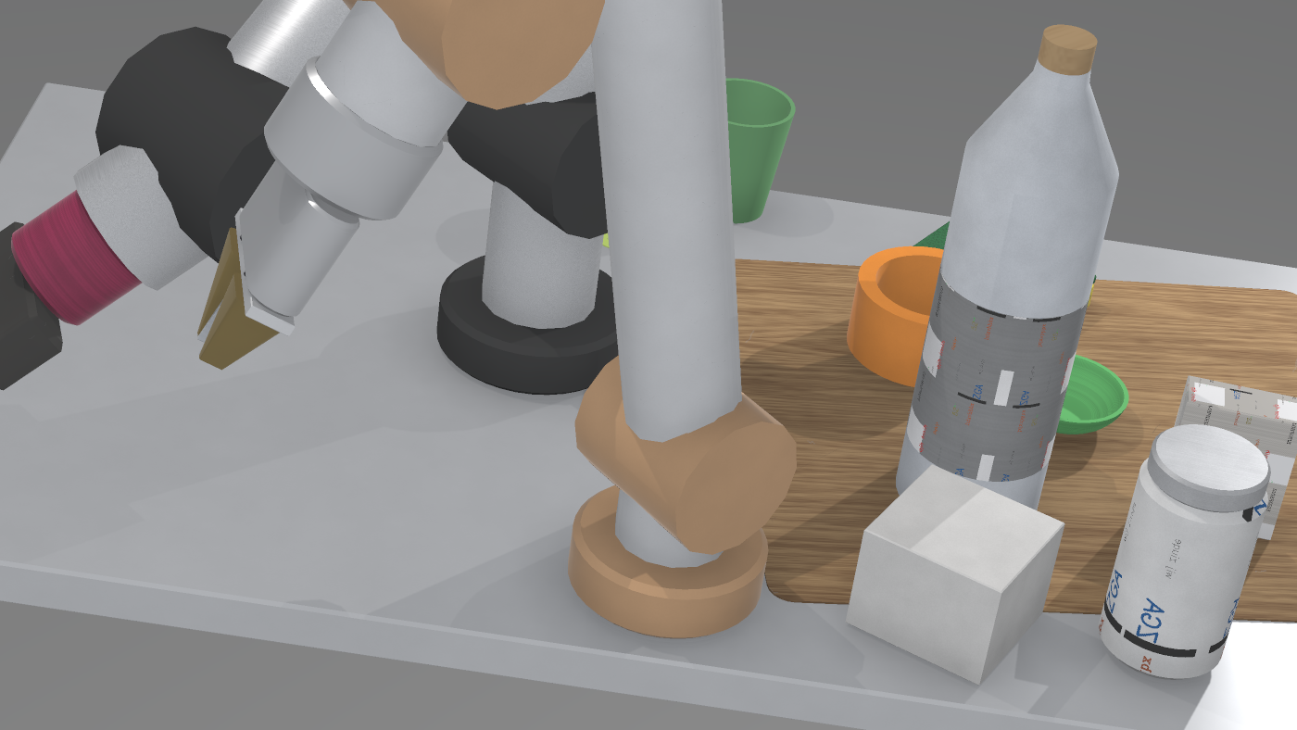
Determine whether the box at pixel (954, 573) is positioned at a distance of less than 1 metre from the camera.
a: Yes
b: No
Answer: b
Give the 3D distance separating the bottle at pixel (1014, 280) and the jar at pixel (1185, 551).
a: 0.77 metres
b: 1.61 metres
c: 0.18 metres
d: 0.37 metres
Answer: c
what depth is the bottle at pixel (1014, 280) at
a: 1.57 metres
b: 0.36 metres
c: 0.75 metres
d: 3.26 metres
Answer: a
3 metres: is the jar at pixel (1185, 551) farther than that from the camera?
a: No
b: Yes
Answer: a
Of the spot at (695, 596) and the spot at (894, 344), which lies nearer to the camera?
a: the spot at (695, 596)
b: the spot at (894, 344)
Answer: a
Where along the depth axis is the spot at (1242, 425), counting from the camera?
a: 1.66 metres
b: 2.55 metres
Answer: a
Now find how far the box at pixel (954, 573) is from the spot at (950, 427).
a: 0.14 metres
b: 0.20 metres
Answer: a
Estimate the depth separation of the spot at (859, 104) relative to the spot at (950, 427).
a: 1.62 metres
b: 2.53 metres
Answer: b
